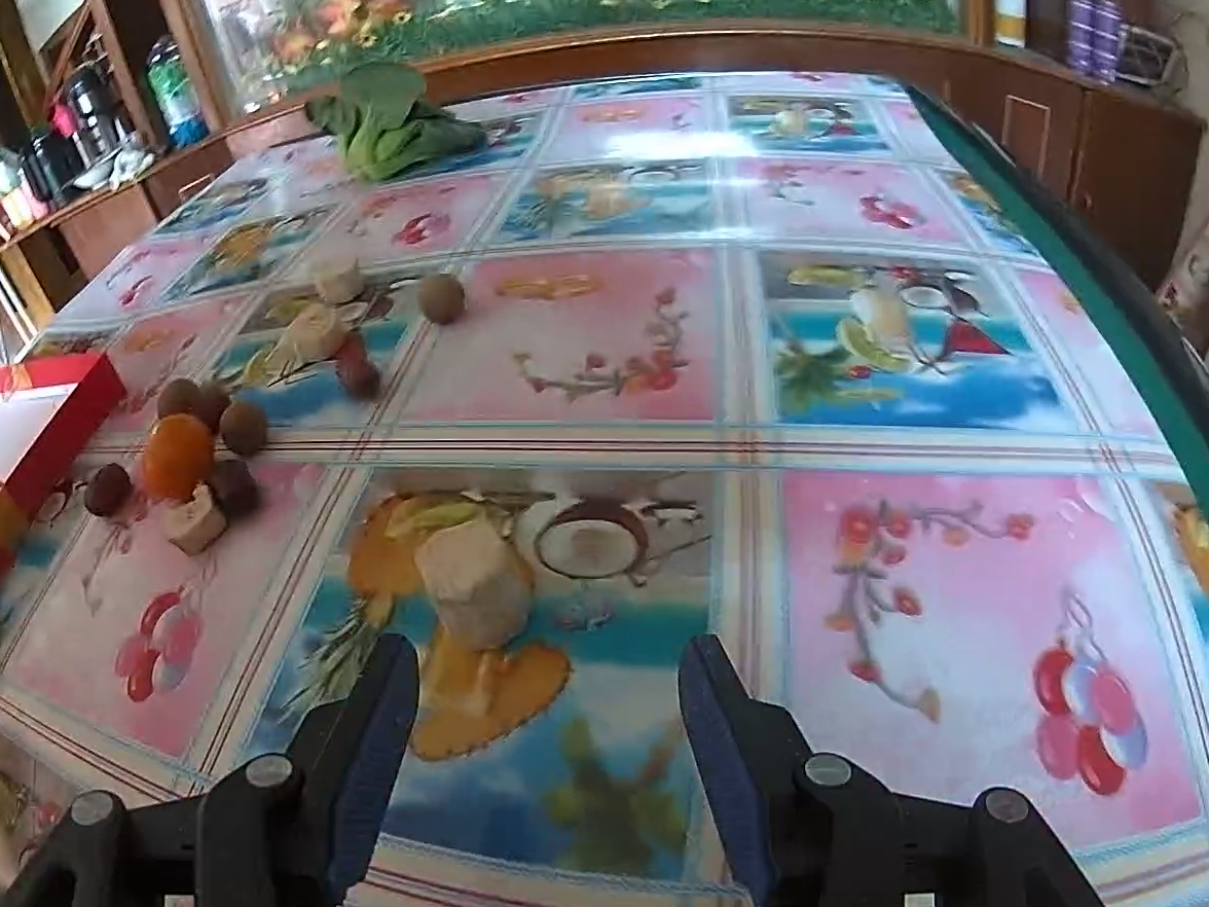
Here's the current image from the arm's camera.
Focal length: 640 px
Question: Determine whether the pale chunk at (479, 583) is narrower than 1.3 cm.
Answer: no

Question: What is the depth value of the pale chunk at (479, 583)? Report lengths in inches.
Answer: 6.0 in

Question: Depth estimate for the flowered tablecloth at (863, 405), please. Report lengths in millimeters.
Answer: 202 mm

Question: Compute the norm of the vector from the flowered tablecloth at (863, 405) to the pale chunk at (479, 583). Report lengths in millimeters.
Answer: 146 mm

